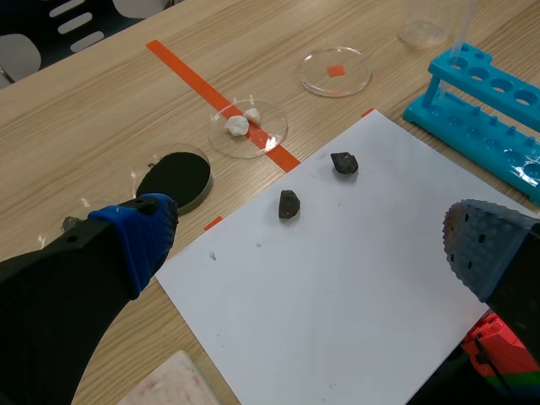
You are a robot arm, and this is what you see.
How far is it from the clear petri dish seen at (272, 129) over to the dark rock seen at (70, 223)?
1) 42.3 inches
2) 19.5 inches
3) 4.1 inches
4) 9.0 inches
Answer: 4) 9.0 inches
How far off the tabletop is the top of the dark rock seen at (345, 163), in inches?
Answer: 0.7 inches.
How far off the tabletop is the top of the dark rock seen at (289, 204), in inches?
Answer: 0.7 inches.
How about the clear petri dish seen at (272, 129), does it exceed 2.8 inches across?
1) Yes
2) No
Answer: 1) Yes
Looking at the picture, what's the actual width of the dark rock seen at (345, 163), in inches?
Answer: 0.9 inches.
